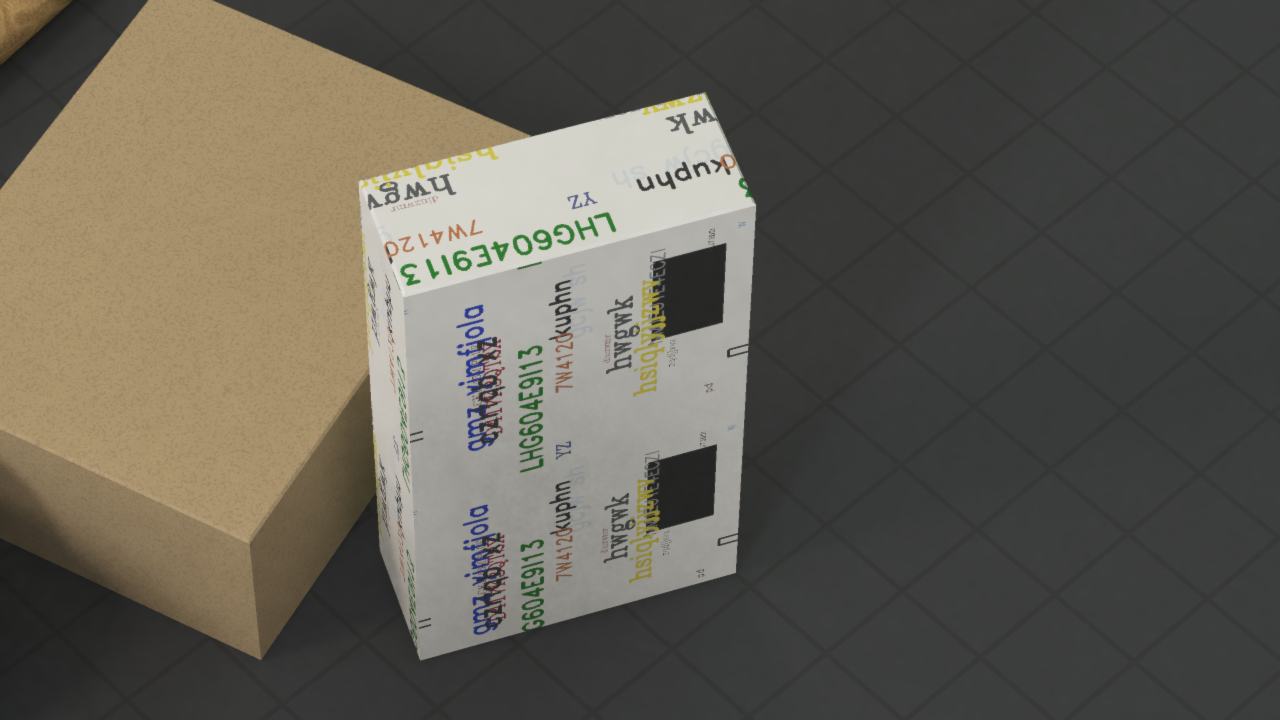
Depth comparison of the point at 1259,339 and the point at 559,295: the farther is the point at 1259,339.
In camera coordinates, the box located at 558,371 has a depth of 4.0 ft.
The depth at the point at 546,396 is 4.1 ft.
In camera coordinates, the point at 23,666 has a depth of 4.3 ft.
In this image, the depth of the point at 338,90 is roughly 4.5 ft.
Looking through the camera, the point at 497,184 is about 3.9 ft away.
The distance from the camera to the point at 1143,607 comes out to 4.4 ft.
